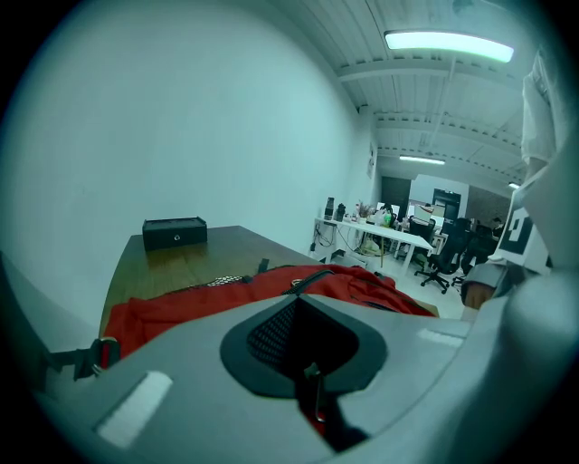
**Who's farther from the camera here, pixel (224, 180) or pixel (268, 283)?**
pixel (224, 180)

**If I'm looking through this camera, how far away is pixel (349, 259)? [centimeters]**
181 cm

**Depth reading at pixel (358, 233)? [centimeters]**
245 cm

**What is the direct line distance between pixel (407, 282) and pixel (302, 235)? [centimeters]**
197 cm

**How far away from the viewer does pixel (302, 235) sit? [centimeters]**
141 cm

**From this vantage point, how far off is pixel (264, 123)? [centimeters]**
73 cm

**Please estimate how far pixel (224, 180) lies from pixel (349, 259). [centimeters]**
177 cm

